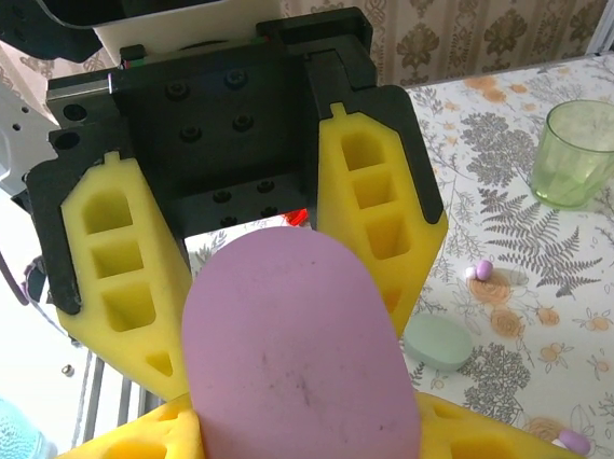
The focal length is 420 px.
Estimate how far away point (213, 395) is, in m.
0.08
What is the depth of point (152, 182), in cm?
13.5
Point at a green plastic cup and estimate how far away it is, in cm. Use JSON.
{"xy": [589, 137], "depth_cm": 43.3}
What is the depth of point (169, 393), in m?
0.09
